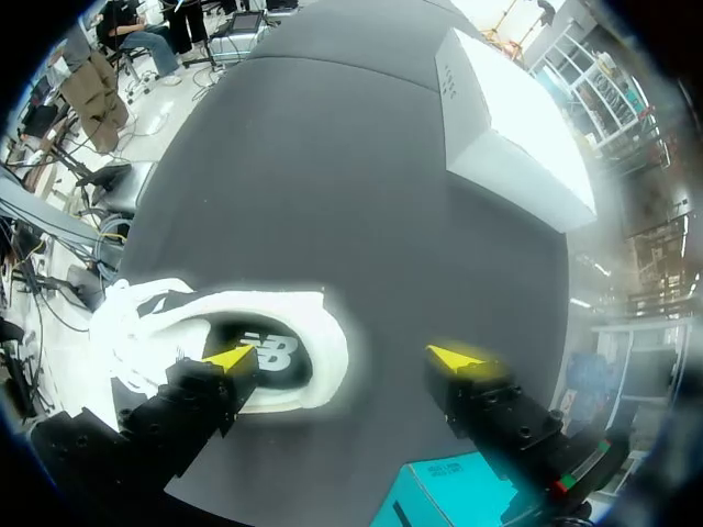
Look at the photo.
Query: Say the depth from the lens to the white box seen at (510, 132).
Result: 7.1in
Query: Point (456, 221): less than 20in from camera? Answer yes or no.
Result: yes
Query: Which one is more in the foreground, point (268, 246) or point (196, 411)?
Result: point (196, 411)
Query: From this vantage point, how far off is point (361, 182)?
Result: 9.8in
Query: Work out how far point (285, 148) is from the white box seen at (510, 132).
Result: 10.5in
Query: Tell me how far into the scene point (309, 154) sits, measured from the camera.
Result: 9.7in
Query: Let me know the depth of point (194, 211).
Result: 8.6in
